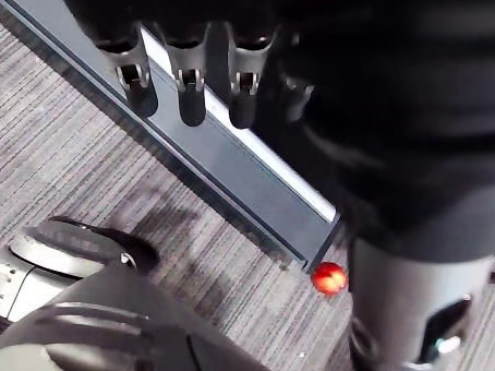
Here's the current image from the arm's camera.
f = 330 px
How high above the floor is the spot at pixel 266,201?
~5 inches
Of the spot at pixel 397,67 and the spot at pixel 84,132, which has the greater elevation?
the spot at pixel 397,67
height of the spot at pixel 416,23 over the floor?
~21 inches
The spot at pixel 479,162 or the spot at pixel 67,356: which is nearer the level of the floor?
the spot at pixel 67,356
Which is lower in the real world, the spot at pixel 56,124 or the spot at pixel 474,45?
the spot at pixel 56,124
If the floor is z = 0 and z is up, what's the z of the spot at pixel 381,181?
~21 inches
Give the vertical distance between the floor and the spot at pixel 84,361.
~17 inches
